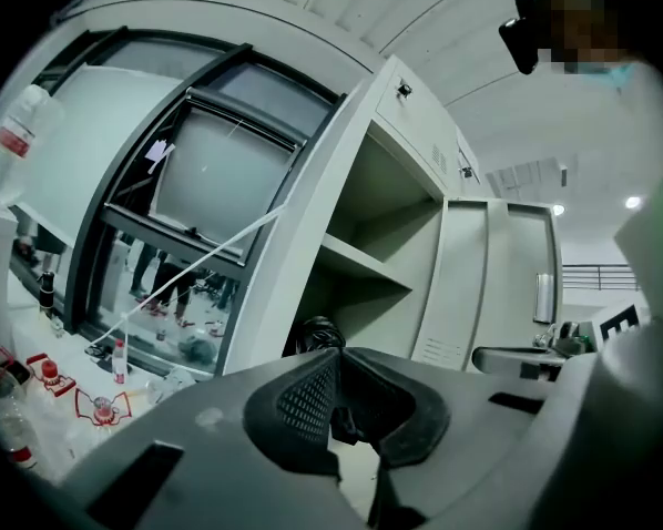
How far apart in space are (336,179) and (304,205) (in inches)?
2.11

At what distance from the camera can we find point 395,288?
1.267ft

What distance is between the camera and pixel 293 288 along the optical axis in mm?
167

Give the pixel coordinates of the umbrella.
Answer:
(314, 332)

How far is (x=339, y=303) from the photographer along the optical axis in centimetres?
55.5

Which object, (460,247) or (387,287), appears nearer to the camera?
(460,247)

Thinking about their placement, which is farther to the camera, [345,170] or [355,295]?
[355,295]

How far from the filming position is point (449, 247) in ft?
1.015

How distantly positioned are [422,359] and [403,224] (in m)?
0.334

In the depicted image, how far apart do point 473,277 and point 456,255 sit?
0.192 ft

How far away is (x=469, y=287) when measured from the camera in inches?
10.16

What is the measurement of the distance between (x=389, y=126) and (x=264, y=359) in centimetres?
40.5

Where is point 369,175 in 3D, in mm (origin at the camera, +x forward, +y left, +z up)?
(367, -91, 214)

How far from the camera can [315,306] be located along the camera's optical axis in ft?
1.955

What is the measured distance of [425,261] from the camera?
339mm

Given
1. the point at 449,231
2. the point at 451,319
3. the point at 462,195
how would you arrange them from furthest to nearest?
the point at 462,195 → the point at 449,231 → the point at 451,319

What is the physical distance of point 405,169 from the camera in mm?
305

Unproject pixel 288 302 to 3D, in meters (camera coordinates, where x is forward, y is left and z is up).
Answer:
(0.164, 0.043, -0.038)
